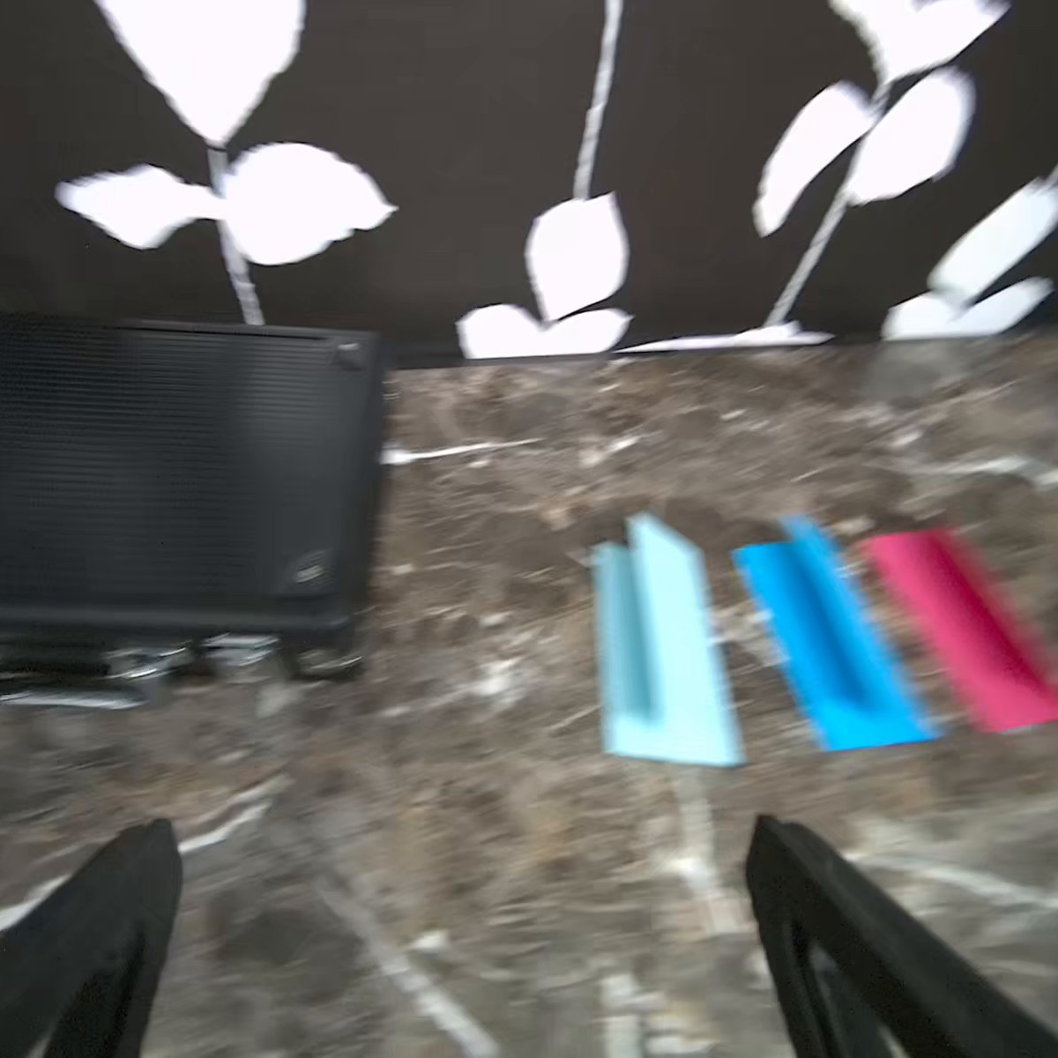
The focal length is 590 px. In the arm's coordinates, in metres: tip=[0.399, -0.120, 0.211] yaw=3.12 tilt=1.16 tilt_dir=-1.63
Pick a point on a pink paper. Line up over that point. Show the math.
Pink paper: pixel (1006, 681)
Spot straight below the gripper: (424, 960)
Error right in the image ~ 0.319 m
Error up in the image ~ 0.120 m
Image right, in the arm's axes = (cos(yaw), sin(yaw)) = (cos(3.12), sin(3.12)) = (-1.000, 0.022)
Image up, in the arm's axes = (-sin(yaw), cos(yaw)) = (-0.022, -1.000)
Move = error right * image right + error up * image up = 0.319 * (-1.000, 0.022) + 0.120 * (-0.022, -1.000) = (-0.322, -0.113) m
Target = tip + move = (0.399, -0.120) + (-0.322, -0.113) = (0.077, -0.233) m
Distance to move = sqrt((-0.322)**2 + (-0.113)**2) = 0.341 m
Lined up already (within 0.02 m)? 0.341 >= 0.02, so no
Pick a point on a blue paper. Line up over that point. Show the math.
Blue paper: pixel (847, 681)
Spot straight below the gripper: (424, 960)
Error right in the image ~ 0.227 m
Error up in the image ~ 0.118 m
Image right, in the arm's axes = (cos(yaw), sin(yaw)) = (cos(3.12), sin(3.12)) = (-1.000, 0.022)
Image up, in the arm's axes = (-sin(yaw), cos(yaw)) = (-0.022, -1.000)
Move = error right * image right + error up * image up = 0.227 * (-1.000, 0.022) + 0.118 * (-0.022, -1.000) = (-0.230, -0.113) m
Target = tip + move = (0.399, -0.120) + (-0.230, -0.113) = (0.169, -0.233) m
Distance to move = sqrt((-0.230)**2 + (-0.113)**2) = 0.256 m
Lined up already (within 0.02 m)? 0.256 >= 0.02, so no
